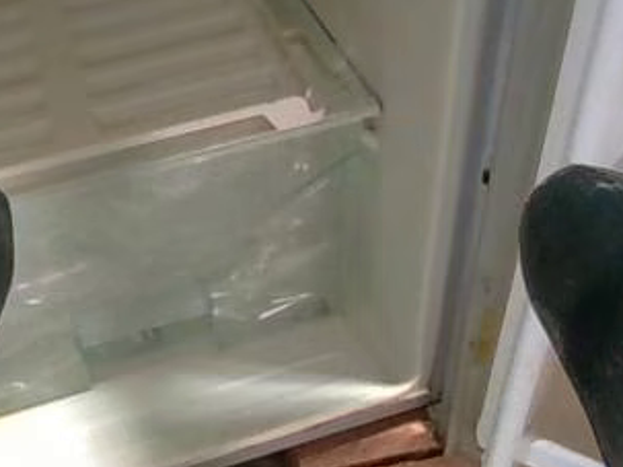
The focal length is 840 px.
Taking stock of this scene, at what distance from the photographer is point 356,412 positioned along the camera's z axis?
66.6 cm

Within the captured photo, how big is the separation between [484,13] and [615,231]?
341 millimetres

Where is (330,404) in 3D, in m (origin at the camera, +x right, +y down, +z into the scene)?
(0.013, 0.131, 0.664)

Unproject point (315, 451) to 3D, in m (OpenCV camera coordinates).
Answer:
(0.001, 0.173, 0.690)

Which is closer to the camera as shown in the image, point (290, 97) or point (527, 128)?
point (527, 128)

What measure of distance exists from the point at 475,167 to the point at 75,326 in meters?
0.33

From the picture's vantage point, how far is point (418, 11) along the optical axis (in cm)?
46.5

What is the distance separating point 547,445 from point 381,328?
219mm

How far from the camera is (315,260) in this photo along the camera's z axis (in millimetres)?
665

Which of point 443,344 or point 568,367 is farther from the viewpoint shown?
point 443,344

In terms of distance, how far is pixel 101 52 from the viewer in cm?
57.6

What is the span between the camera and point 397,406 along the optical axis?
67.2 centimetres

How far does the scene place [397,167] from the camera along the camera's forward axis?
56.2 centimetres

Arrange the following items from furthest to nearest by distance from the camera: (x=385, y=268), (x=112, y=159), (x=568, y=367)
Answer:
1. (x=385, y=268)
2. (x=112, y=159)
3. (x=568, y=367)

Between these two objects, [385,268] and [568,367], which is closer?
[568,367]

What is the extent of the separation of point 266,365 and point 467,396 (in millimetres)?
170

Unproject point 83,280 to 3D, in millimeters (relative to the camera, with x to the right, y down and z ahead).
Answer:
(-163, 34, 590)

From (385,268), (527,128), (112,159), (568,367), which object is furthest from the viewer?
(385,268)

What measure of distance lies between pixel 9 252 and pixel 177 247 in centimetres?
50.3

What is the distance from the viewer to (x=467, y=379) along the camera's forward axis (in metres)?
0.57

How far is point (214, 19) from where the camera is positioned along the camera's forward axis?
601 millimetres

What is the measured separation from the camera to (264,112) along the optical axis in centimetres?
53.4

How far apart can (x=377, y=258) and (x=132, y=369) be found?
0.21 metres
